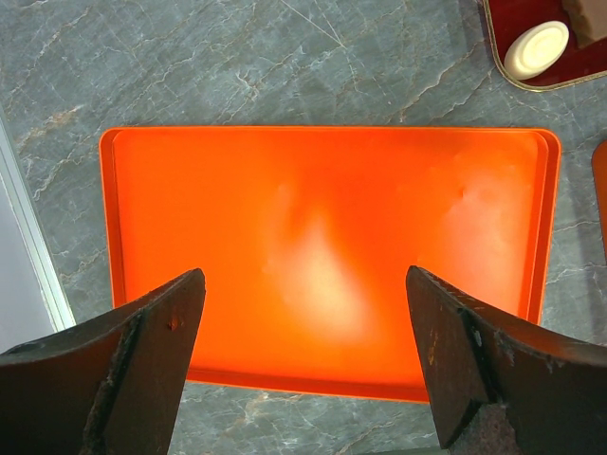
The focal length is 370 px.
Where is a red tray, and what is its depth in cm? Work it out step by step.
Pixel: (304, 223)
Endpoints: (110, 261), (546, 266)
Span in pixels = √((546 − 110)² + (266 − 261)²) = 436 px
True span ≈ 32.9 cm
Depth = focal length × true span ÷ span in pixels = 370 × 32.9 ÷ 436 = 27.9 cm
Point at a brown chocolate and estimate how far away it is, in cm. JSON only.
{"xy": [586, 26], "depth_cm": 21.8}
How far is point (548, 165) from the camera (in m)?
0.25
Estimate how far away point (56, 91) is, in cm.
28.7
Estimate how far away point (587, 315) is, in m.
0.27
